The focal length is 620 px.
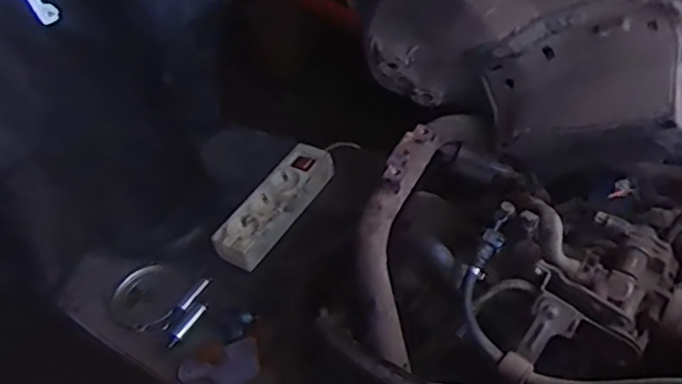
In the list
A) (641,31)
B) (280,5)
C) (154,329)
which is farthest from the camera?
(280,5)

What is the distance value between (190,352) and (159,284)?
114mm

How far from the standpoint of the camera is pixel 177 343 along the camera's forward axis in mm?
673

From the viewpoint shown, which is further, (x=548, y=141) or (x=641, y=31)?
(x=548, y=141)

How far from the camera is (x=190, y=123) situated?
801 millimetres

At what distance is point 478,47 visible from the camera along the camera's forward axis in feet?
1.672

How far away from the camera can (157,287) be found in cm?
74.6

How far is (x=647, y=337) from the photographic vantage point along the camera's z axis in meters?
0.459

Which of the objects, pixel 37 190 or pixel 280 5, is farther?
pixel 280 5

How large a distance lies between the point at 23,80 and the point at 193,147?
0.237 m

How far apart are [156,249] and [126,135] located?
0.148 m

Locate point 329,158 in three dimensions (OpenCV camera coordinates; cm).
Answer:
(-1.5, -4.4, 82.6)

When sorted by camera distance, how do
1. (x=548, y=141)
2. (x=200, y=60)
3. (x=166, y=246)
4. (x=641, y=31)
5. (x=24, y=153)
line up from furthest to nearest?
(x=200, y=60) > (x=166, y=246) > (x=24, y=153) > (x=548, y=141) > (x=641, y=31)

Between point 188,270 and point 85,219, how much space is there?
13.2 centimetres

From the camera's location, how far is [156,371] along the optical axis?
0.654 meters

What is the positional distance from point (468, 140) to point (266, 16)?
0.801m

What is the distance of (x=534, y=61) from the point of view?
1.676ft

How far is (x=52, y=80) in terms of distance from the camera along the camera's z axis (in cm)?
61.2

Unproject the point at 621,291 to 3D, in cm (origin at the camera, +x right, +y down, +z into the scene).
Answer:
(20.0, 7.1, 44.5)

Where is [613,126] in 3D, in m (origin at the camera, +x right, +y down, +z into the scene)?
(0.203, -0.049, 0.464)

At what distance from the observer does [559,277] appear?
0.449 metres

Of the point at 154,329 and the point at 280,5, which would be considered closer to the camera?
the point at 154,329

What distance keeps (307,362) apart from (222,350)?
9.6 centimetres
